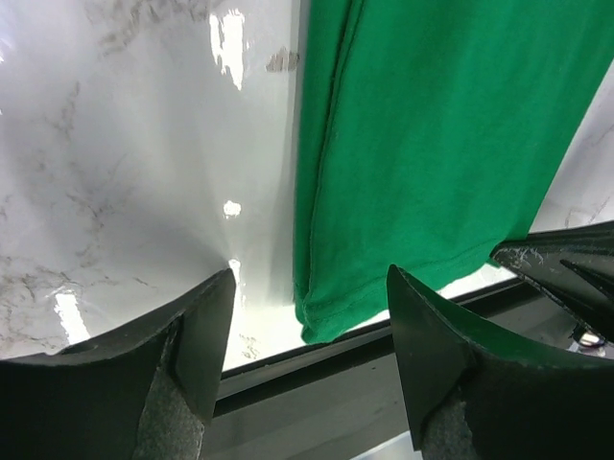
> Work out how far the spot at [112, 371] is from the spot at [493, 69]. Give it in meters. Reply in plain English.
A string stretched from the spot at [112, 371] to the spot at [493, 69] would measure 0.168 meters.
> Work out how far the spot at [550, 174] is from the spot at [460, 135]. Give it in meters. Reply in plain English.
A string stretched from the spot at [550, 174] to the spot at [460, 135] would measure 0.084 meters.
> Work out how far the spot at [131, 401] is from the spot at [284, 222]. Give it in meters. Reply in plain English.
A string stretched from the spot at [131, 401] to the spot at [284, 222] would measure 0.093 meters.
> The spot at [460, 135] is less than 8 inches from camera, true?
Yes.
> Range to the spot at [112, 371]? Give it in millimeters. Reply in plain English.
Along the camera's viewing axis, the spot at [112, 371] is 61 millimeters out.
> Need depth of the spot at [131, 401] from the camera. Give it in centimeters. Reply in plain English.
From the lens, the spot at [131, 401] is about 6.7 centimeters away.
